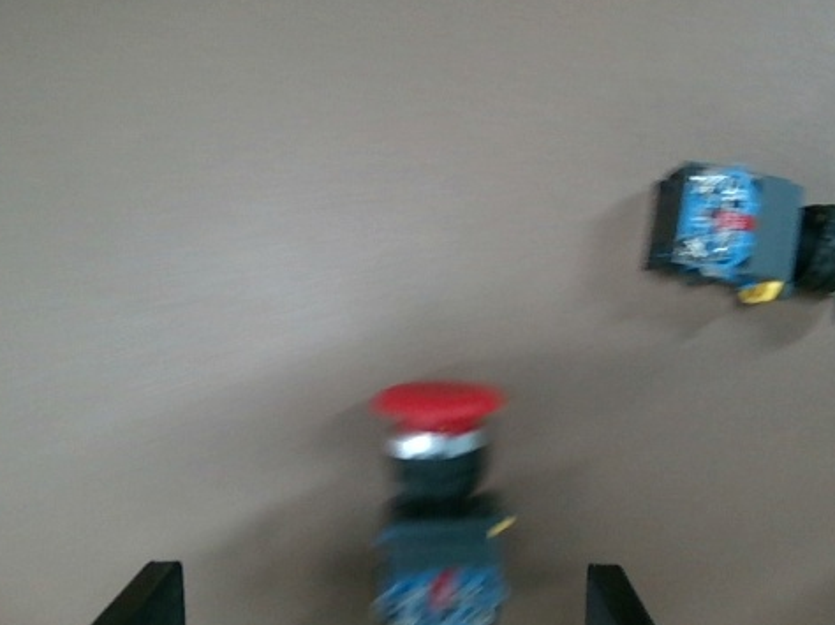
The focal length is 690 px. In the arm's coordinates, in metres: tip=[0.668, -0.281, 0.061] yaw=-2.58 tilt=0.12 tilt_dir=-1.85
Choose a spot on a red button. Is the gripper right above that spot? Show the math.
Red button: pixel (441, 527)
Going straight down, the gripper lands at: (384, 529)
Error right in the picture ≈ 0.017 m
Error up in the picture ≈ 0.000 m
Picture right, in the arm's axes = (cos(yaw), sin(yaw)) = (cos(-2.58), sin(-2.58)) = (-0.846, -0.533)
Picture up, in the arm's axes = (-sin(yaw), cos(yaw)) = (0.533, -0.846)
Move = error right * picture right + error up * picture up = 0.017 * (-0.846, -0.533) + 0.000 * (0.533, -0.846) = (-0.014, -0.009) m
Target = tip + move = (0.668, -0.281) + (-0.014, -0.009) = (0.654, -0.290) m
Length of the move = sqrt((-0.014)^2 + (-0.009)^2) = 0.017 m
Lined up (within 0.02 m)? 0.017 < 0.02, so yes
